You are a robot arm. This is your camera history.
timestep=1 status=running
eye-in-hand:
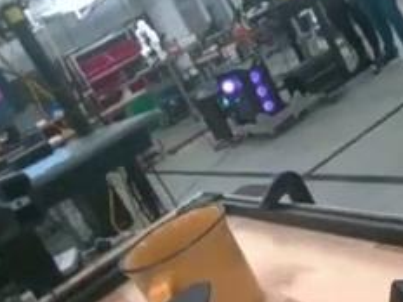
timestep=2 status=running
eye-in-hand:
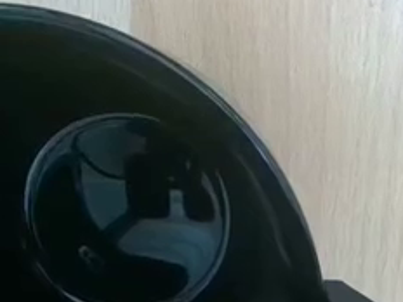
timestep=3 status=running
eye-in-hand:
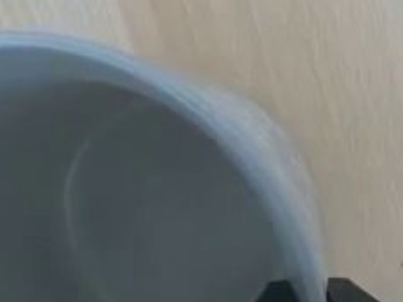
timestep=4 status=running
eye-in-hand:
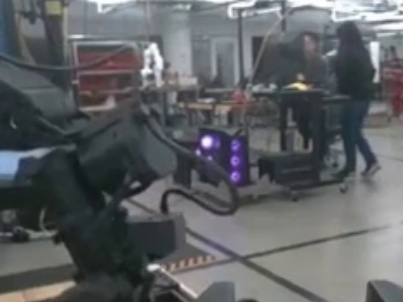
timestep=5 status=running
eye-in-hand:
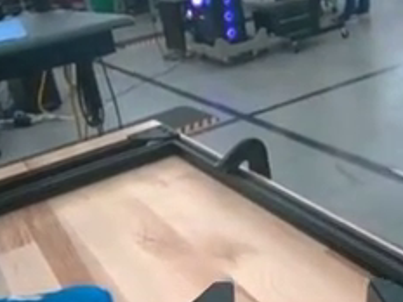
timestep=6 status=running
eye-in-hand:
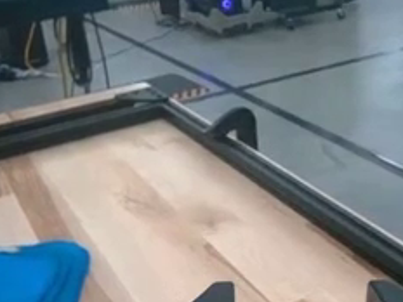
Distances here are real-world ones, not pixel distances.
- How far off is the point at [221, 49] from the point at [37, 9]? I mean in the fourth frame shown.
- 16.1 feet
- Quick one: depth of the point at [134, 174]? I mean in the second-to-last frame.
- 2.6 feet
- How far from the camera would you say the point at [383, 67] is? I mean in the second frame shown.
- 0.6 feet
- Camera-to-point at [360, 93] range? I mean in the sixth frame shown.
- 11.5 feet
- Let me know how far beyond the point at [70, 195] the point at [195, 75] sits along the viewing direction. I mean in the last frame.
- 11.3 feet
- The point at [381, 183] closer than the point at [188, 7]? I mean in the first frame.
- Yes
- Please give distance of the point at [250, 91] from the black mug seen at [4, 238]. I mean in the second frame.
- 0.3 feet
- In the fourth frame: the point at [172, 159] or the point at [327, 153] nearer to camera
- The point at [172, 159]
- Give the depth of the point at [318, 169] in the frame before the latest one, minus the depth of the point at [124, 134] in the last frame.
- 6.8 feet
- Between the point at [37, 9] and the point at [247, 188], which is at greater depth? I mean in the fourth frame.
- The point at [247, 188]
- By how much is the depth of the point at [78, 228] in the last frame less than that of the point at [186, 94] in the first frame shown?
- 17.9 feet
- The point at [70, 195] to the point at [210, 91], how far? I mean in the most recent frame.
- 10.3 feet
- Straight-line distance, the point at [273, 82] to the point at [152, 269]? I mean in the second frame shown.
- 0.2 feet
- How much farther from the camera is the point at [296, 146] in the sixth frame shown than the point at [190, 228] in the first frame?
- 7.6 feet
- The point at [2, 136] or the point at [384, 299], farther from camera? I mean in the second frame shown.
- The point at [384, 299]
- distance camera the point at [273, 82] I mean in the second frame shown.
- 0.6 feet
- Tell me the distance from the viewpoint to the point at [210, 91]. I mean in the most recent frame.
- 12.2 feet
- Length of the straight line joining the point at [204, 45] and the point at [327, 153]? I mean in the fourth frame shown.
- 6.1 feet
